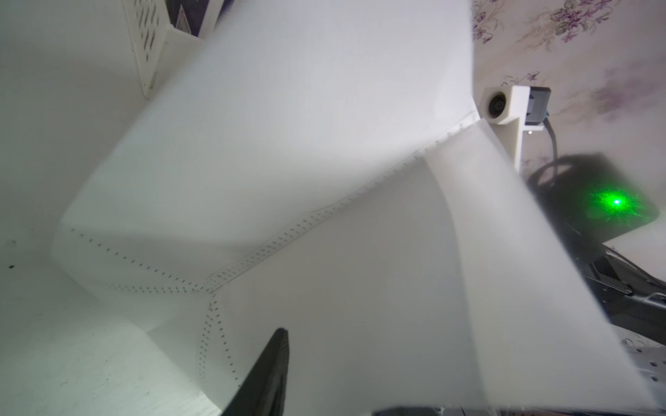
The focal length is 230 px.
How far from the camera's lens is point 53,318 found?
0.158 meters

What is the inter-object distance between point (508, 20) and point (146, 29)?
2.797 ft

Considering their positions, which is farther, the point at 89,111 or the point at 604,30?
the point at 604,30

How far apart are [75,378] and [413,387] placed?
219mm

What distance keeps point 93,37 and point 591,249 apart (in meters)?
0.519

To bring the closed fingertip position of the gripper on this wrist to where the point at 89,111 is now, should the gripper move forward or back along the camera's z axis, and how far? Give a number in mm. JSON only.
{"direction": "forward", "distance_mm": 113}

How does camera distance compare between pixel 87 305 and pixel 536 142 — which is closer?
pixel 87 305

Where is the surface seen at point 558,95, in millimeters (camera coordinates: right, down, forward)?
(592, -265, 601)

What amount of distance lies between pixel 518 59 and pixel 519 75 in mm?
40

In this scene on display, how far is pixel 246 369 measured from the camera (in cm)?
15.0

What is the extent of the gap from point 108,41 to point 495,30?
34.38 inches

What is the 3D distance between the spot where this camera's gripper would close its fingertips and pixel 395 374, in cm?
3.4

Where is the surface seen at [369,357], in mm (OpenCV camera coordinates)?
(18, 63, 103)

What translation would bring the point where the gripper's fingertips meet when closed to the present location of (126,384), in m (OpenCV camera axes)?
(-0.150, 0.075, 0.078)

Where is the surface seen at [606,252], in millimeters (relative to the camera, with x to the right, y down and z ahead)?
(261, 41, 219)

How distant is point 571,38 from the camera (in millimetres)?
576

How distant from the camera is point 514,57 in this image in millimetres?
643

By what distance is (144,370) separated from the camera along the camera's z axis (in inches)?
7.18

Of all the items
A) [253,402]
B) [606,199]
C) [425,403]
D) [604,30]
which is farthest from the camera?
[604,30]

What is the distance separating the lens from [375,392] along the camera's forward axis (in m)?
0.098

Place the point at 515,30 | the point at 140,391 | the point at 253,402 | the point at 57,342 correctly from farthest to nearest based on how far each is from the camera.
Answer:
the point at 515,30 → the point at 140,391 → the point at 57,342 → the point at 253,402

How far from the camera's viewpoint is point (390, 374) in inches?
2.67

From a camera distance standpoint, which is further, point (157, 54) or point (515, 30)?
point (515, 30)

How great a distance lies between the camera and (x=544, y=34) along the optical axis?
0.604 metres

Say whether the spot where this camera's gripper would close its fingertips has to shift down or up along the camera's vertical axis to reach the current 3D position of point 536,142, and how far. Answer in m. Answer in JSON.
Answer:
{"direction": "up", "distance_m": 0.211}

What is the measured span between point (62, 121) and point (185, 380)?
0.745 feet

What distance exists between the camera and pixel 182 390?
19.4 centimetres
